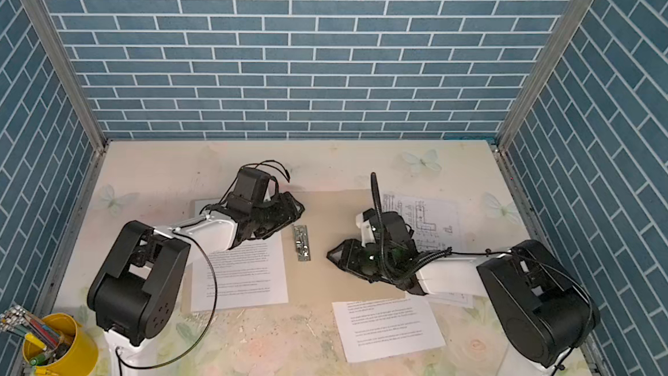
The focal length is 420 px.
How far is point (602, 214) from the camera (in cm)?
88.7
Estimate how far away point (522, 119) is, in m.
1.203
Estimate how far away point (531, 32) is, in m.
1.019
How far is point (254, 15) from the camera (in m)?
0.980
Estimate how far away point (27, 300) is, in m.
0.932
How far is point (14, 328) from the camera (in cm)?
72.3
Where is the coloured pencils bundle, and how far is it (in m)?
(41, 342), 0.757 m
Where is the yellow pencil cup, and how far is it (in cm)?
(63, 352), 73.9 cm
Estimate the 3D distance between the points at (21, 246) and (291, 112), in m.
0.735
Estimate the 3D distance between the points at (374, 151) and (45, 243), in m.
0.887
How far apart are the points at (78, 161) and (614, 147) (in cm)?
128.1
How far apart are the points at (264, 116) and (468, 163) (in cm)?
60.4
